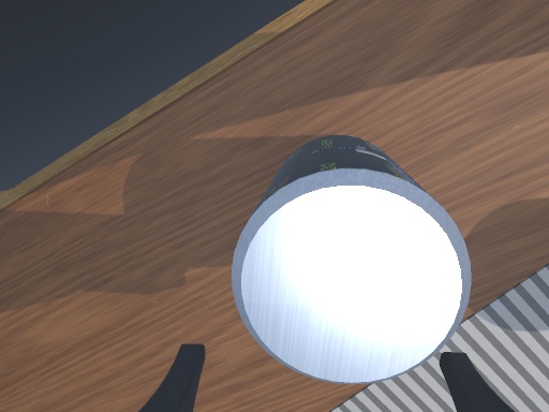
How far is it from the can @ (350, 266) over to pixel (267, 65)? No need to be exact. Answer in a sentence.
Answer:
They're about 13 cm apart.
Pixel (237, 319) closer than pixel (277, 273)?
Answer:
No.
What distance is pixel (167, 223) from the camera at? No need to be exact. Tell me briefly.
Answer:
Looks like 24 cm.
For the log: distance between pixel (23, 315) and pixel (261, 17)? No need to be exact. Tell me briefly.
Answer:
Looks like 61 cm.
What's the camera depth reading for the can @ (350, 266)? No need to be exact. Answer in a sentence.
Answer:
It's about 12 cm away.
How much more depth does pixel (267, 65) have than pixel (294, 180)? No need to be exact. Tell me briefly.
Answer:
9 cm behind.
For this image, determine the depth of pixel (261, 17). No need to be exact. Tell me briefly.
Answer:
Around 70 cm.
